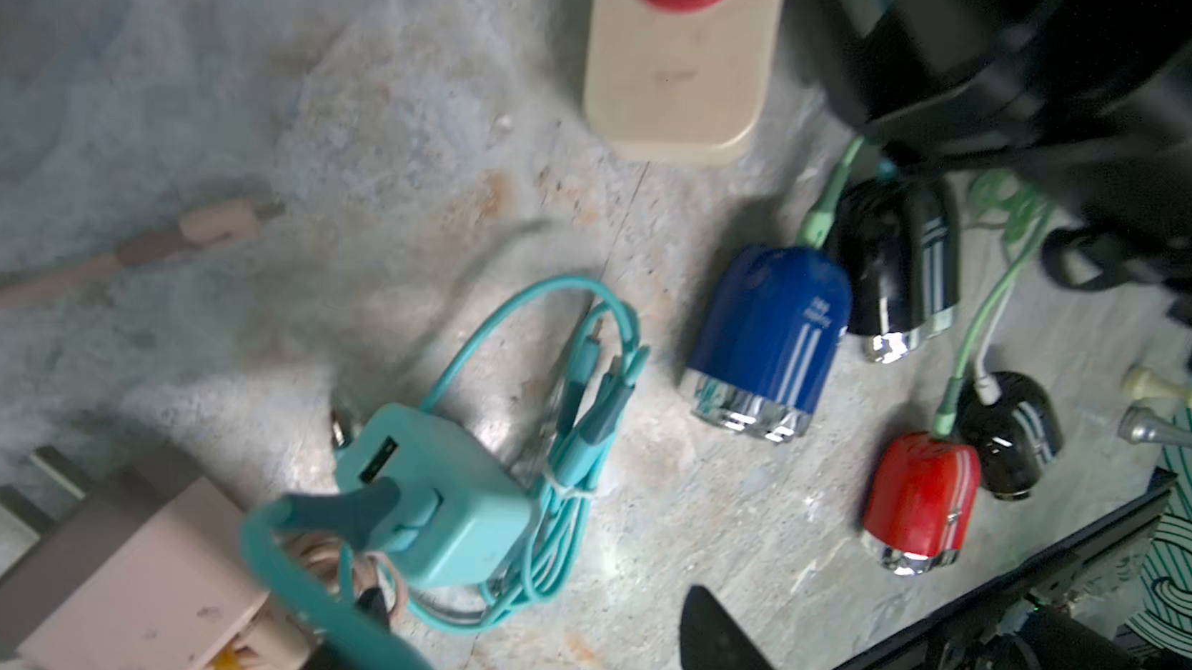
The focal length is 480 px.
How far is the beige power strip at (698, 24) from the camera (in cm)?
11.8
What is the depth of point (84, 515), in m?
0.105
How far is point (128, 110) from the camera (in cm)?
11.0
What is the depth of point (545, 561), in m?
0.179
